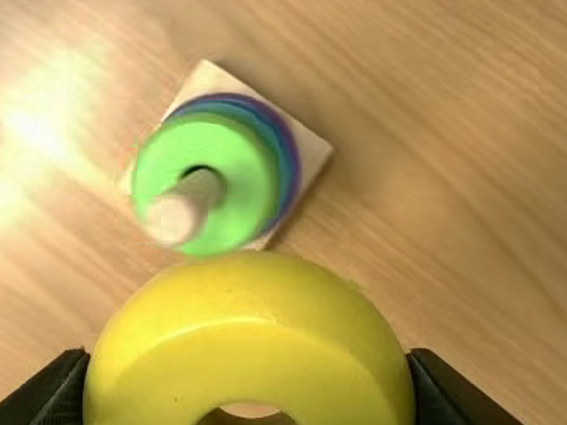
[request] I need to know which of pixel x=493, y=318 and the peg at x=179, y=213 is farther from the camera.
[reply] Pixel x=493, y=318.
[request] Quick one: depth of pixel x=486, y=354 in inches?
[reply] About 13.5 inches.
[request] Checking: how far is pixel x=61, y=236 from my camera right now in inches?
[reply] About 12.8 inches.
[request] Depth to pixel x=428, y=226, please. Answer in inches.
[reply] About 13.0 inches.
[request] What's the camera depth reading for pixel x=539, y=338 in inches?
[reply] About 13.5 inches.
